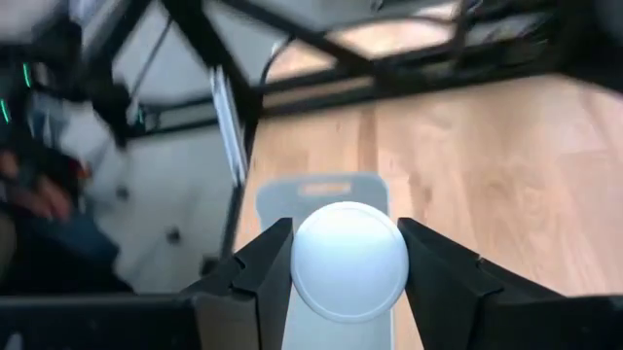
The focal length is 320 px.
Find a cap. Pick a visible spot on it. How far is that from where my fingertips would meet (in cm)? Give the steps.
Where the fingertips would meet: pixel (342, 230), depth ≈ 10.9 cm
Cap: pixel (350, 262), depth ≈ 9.1 cm
Ahead = object depth - fingertip depth = 9.1 - 10.9 = -1.8 cm
Right of the fingertips ≈ 0.1 cm
Down from the fingertips ≈ 0.7 cm
Total distance = √(ahead² + right² + down²) = √((-1.8)² + 0.1² + 0.7²) = 1.9 cm
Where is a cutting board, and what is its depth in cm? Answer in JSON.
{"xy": [320, 192], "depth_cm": 31.2}
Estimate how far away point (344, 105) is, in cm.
46.4
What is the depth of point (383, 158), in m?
0.40
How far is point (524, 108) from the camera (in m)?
0.38
